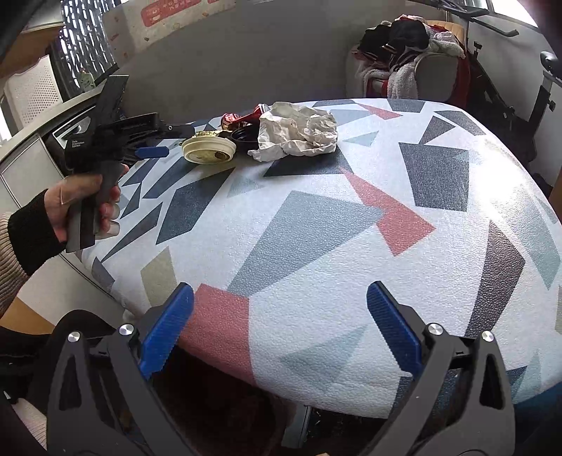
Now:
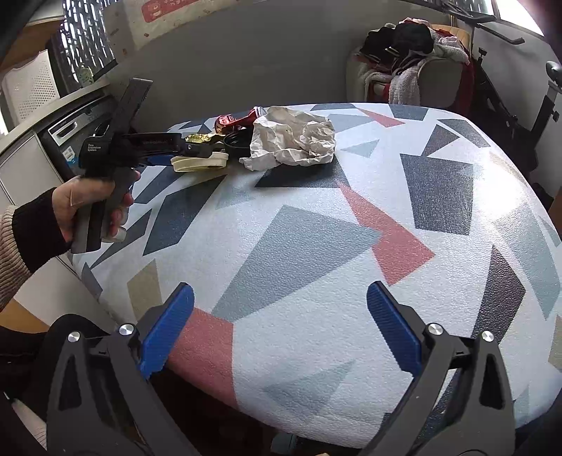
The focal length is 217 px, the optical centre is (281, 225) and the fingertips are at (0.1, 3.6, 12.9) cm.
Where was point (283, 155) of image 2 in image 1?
[289, 146]
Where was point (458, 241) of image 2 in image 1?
[456, 216]
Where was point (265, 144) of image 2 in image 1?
[272, 137]
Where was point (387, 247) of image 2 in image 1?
[390, 223]
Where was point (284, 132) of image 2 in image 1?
[289, 125]
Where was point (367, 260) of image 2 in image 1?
[373, 234]
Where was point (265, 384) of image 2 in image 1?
[281, 354]
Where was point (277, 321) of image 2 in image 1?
[291, 292]
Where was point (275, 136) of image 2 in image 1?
[280, 129]
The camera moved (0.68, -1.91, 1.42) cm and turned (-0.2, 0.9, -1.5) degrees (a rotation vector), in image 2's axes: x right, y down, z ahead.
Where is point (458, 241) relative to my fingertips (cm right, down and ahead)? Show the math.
In image 1: (456, 216)
Lens distortion: too large to triangulate
Depth by eye: about 14.8 cm
Right of the camera: about 16.2 cm
Down from the camera: about 1.5 cm
From the fingertips = (right, down, depth) - fingertips = (16.2, 1.5, 14.8) - (0.1, 3.6, 12.9) = (16.1, -2.1, 1.9) cm
Between the fingers? no
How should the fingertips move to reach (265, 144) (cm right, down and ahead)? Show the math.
In image 1: (272, 137)
Lens distortion: small
Corrected for the turn = (272, 137) rotated by (0.2, -0.9, 1.5) degrees = (271, 136)
Disparity in y = 136 - 144 = -8 px, too small to triangulate
Depth by eye: about 26.9 cm
Right of the camera: about -2.0 cm
Down from the camera: about -10.6 cm
From the fingertips = (right, down, depth) - fingertips = (-2.0, -10.6, 26.9) - (0.1, 3.6, 12.9) = (-2.1, -14.2, 14.0) cm
Between the fingers? no
